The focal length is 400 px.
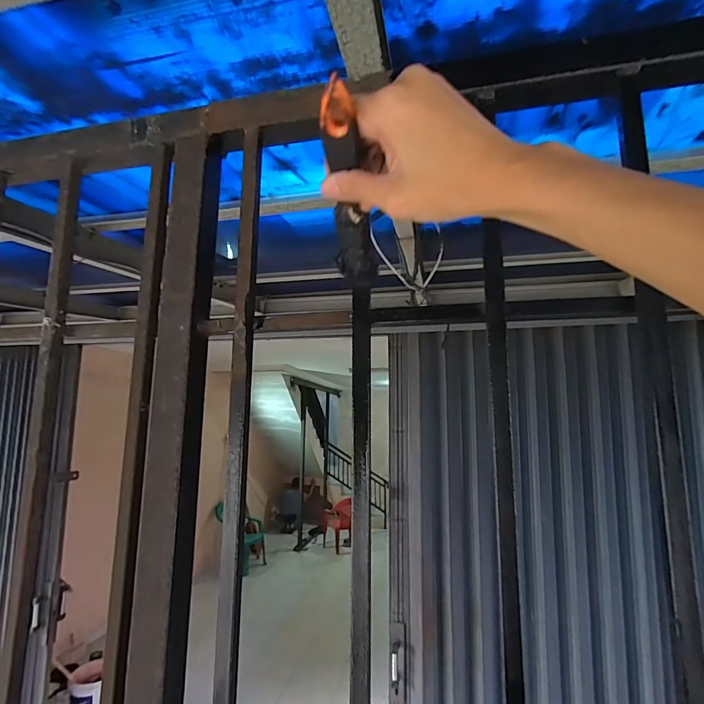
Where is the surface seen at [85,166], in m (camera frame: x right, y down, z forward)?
(-0.307, -0.212, 0.470)

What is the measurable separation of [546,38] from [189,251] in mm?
475

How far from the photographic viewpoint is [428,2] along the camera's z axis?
17.11 inches

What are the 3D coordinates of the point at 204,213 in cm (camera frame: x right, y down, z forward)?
(-15.3, -14.2, 42.0)

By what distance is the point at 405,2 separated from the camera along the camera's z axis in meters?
0.43

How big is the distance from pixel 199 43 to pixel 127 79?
0.13m

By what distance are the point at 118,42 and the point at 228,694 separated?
678mm

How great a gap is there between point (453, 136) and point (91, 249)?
105.3cm

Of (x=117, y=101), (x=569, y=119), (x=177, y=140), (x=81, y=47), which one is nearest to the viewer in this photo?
(x=177, y=140)

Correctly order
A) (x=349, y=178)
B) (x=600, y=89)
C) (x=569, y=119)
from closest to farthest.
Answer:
(x=349, y=178) < (x=600, y=89) < (x=569, y=119)

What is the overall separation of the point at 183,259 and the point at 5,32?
1.146 ft

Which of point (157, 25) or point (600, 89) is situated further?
point (157, 25)

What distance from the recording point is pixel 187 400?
38.0 cm

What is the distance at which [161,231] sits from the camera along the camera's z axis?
421mm

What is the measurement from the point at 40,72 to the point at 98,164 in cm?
18.9

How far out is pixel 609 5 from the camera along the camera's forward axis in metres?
0.44

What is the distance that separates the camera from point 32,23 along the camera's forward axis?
0.45 meters

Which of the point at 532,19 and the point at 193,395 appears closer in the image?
the point at 193,395

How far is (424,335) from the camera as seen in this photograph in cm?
177.1

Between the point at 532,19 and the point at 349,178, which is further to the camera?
the point at 532,19

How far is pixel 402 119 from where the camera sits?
21.0 cm

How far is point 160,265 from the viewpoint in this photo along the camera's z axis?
41.3 cm

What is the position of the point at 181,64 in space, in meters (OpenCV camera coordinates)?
(-0.214, -0.360, 0.517)
